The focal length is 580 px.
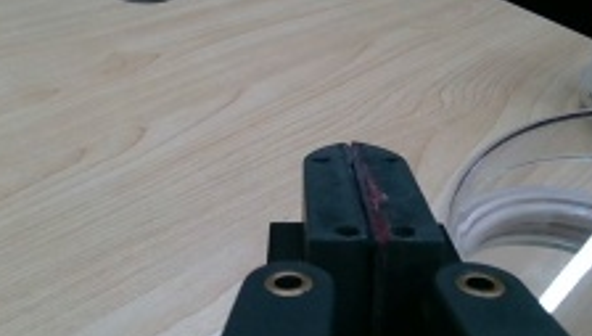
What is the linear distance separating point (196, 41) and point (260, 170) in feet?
0.444

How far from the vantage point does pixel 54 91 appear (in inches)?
12.54

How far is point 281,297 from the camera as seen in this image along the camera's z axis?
0.070 m

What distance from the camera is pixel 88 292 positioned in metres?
0.221

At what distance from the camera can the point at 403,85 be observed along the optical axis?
36.0 centimetres

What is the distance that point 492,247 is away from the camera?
13.7 centimetres

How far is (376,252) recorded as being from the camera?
0.262 feet

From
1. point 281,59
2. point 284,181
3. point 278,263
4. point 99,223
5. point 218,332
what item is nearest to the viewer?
point 278,263

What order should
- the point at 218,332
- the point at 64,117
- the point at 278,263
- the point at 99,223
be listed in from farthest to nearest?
the point at 64,117, the point at 99,223, the point at 218,332, the point at 278,263

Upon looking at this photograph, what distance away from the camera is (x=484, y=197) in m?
0.135

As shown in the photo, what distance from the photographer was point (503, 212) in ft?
0.439

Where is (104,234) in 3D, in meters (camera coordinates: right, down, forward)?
(-0.081, 0.028, 0.244)

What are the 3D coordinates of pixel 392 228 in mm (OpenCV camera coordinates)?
(14, 9, 82)

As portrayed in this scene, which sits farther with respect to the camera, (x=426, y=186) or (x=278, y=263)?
(x=426, y=186)

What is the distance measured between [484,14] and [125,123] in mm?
304

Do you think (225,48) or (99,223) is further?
(225,48)

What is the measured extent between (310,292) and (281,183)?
0.686 ft

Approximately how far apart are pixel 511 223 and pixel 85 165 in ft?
0.678

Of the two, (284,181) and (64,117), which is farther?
(64,117)

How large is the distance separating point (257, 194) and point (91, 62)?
14.9cm

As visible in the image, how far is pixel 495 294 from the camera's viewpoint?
0.070 meters

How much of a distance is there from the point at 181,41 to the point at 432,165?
7.24 inches

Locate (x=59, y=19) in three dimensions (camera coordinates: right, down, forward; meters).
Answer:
(-0.158, -0.099, 0.382)
